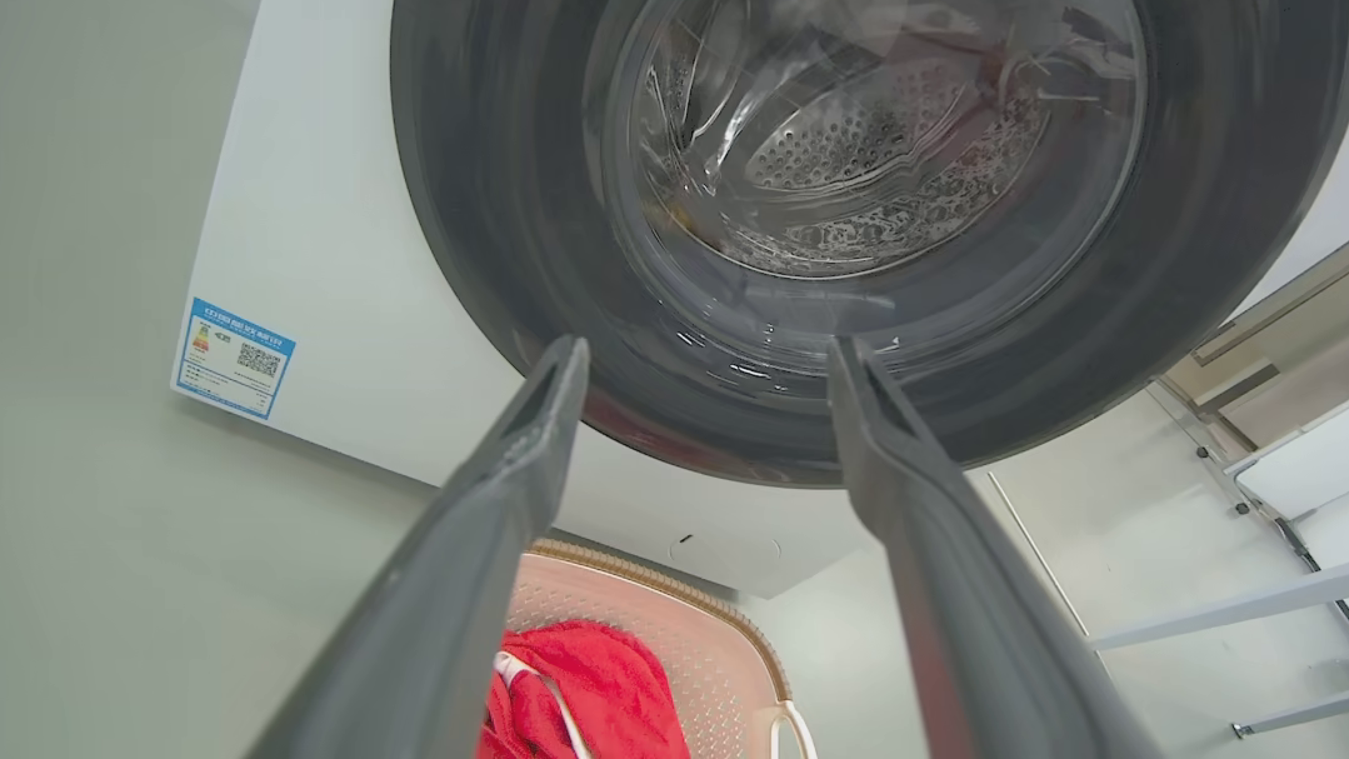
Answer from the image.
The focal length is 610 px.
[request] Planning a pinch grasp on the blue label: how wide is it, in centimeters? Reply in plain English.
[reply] 8.7 centimeters, roughly.
